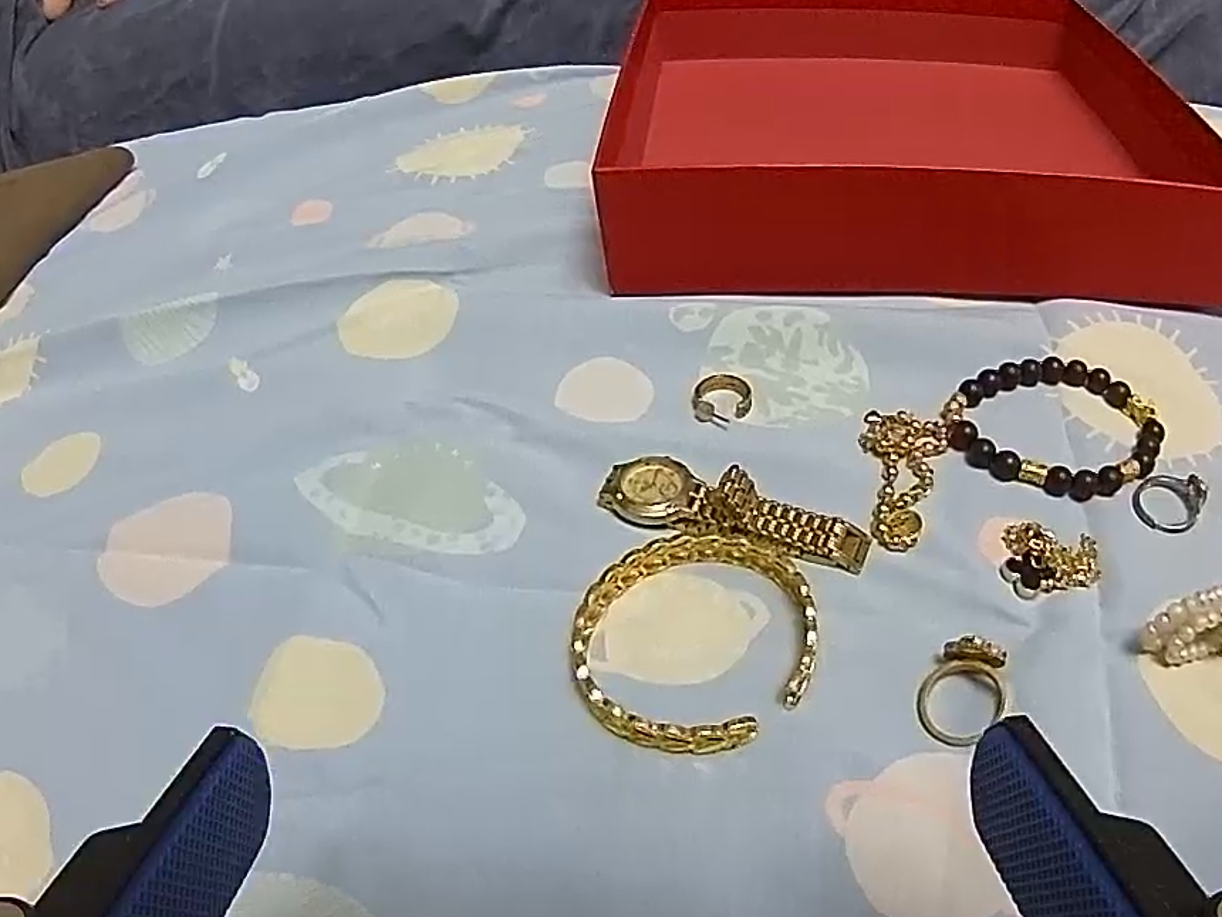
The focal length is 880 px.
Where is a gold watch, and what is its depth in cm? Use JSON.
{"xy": [645, 489], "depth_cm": 23.4}
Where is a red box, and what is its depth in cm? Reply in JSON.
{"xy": [796, 137], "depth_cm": 37.5}
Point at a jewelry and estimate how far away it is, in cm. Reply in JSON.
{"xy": [1214, 624], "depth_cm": 17.6}
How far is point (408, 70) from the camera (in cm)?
83.9
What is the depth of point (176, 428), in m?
0.28
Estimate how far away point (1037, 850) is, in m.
0.09
